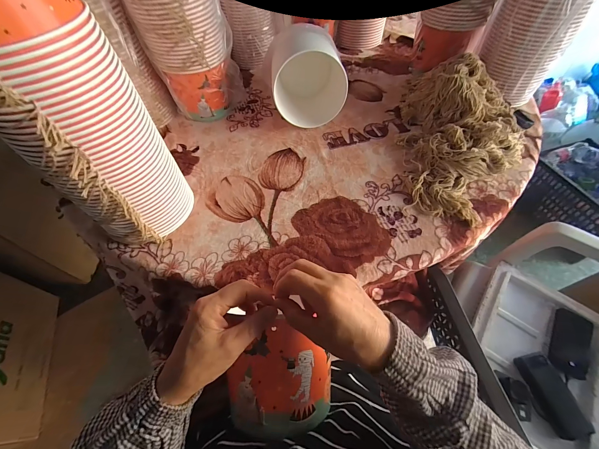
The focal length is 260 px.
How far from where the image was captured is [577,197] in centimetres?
110.4

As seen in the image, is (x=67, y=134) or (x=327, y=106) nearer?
(x=67, y=134)

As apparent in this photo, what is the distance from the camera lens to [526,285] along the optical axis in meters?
0.695

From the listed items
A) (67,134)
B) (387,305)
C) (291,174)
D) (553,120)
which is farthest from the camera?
(553,120)

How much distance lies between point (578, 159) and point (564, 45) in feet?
3.167

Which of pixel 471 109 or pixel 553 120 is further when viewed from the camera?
pixel 553 120

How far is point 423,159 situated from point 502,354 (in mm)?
514

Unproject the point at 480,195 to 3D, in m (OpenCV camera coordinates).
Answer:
(0.348, -0.056, 0.491)

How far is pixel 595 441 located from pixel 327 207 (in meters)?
0.734

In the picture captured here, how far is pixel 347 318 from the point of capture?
0.715ft

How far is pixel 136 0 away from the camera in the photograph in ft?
1.502

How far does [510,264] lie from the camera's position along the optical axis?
735 millimetres

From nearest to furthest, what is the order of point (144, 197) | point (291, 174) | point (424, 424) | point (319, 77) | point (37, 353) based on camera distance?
point (424, 424), point (144, 197), point (291, 174), point (319, 77), point (37, 353)

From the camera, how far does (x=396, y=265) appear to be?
42.2cm

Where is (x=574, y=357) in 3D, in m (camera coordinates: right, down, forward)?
(0.654, 0.316, 0.610)

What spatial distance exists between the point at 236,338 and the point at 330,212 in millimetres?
305

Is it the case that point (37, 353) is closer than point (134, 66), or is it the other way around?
point (134, 66)

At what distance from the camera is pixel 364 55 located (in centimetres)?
84.8

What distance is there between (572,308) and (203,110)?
1090mm

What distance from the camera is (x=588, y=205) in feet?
3.520

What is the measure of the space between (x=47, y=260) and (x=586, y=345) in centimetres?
192.5

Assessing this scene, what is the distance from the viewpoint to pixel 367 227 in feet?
1.524

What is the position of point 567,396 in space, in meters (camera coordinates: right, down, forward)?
(0.595, 0.383, 0.569)
